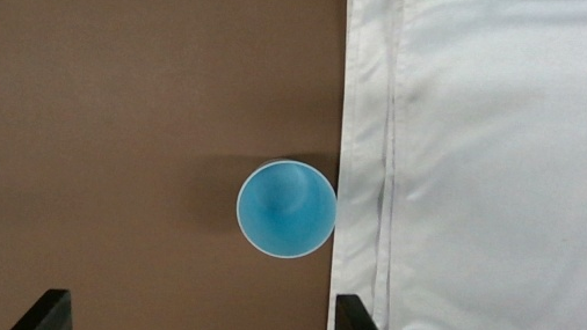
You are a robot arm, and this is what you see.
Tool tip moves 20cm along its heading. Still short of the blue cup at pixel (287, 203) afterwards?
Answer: Yes.
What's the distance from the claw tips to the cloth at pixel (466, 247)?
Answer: Looks like 35.1cm.
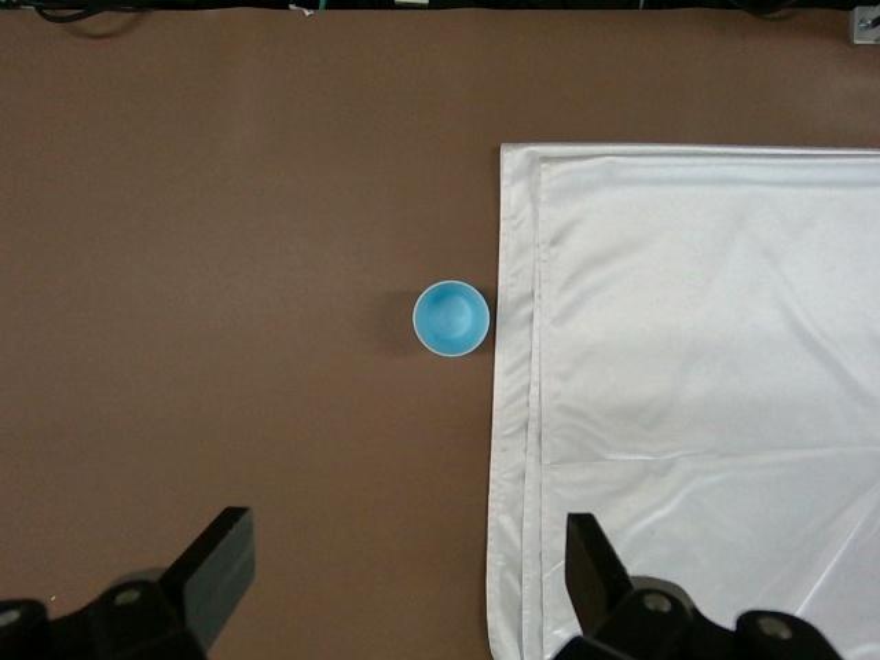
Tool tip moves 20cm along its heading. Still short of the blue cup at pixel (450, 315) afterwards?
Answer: Yes.
